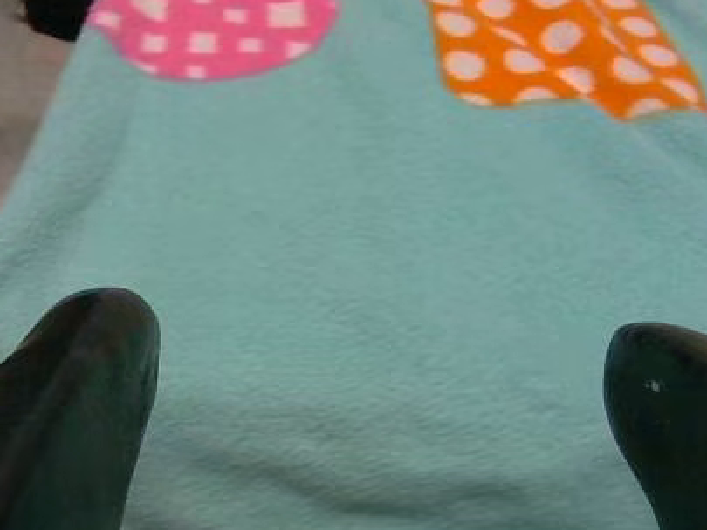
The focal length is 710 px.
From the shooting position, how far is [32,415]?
0.215ft

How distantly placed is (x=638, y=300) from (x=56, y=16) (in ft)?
2.96

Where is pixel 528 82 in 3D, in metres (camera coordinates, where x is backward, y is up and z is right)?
(-0.321, 0.082, 0.078)

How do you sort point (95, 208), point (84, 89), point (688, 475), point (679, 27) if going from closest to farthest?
point (688, 475) → point (95, 208) → point (84, 89) → point (679, 27)

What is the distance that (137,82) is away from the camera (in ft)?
0.95

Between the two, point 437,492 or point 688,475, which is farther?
point 437,492

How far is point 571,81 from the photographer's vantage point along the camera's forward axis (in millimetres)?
326

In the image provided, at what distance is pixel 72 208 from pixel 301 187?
3.17 inches

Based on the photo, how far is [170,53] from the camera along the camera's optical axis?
0.998 feet

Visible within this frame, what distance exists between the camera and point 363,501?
8.33 inches

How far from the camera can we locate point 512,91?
1.034ft

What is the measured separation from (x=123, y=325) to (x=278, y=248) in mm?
156

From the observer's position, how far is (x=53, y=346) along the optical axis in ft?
0.26

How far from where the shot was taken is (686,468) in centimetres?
8.1

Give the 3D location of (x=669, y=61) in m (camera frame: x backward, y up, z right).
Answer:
(-0.349, 0.099, 0.154)

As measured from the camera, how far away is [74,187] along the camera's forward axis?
246 mm

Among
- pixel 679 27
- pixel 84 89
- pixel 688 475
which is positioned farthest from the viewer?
pixel 679 27

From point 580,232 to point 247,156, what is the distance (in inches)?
5.06

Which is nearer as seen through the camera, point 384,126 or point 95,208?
point 95,208

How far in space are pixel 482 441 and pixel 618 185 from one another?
13.1 cm

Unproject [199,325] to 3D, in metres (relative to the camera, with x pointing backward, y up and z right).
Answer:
(-0.221, -0.019, -0.048)

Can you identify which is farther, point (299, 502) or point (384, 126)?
point (384, 126)

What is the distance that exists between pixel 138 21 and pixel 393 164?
0.13 meters
